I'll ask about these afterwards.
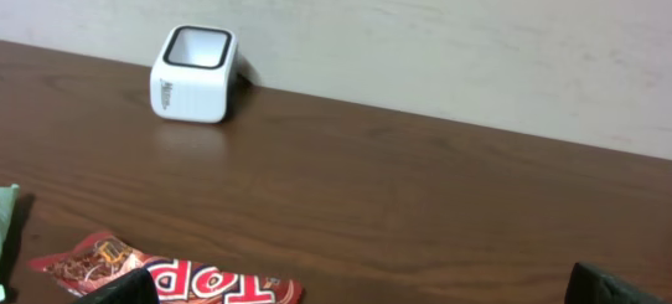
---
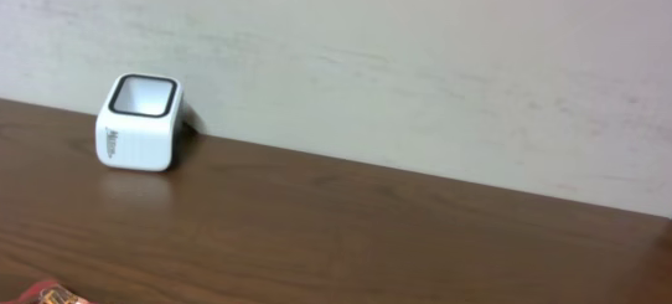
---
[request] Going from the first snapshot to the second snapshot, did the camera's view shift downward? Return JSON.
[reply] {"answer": "no"}
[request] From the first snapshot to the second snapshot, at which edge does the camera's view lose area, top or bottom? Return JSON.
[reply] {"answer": "bottom"}
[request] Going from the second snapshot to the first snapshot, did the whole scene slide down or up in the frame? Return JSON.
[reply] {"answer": "up"}
